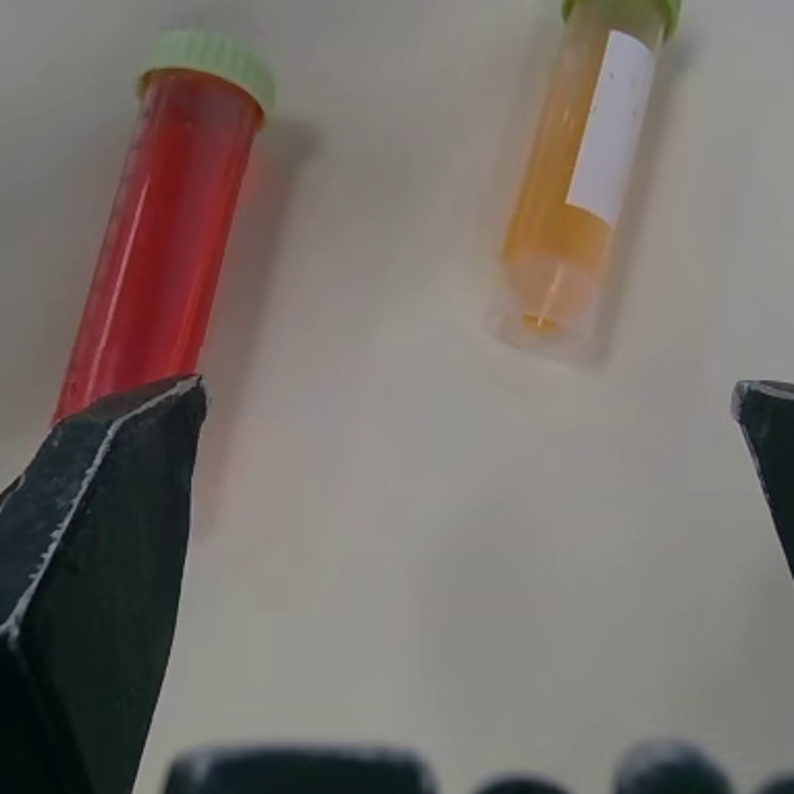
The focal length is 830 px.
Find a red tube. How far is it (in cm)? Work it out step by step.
Location: (163, 242)
Endpoints: (108, 220), (225, 250)
Apparent span = sqrt((225 - 108)^2 + (250 - 220)^2) = 121 px
True span ≈ 2.8 cm
Distance = focal length * true span / apparent span = 830 * 2.8 / 121 = 19.2 cm
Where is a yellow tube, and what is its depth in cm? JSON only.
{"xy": [583, 159], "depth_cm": 22.9}
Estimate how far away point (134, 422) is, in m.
0.079
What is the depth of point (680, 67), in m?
0.277
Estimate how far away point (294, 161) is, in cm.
23.6
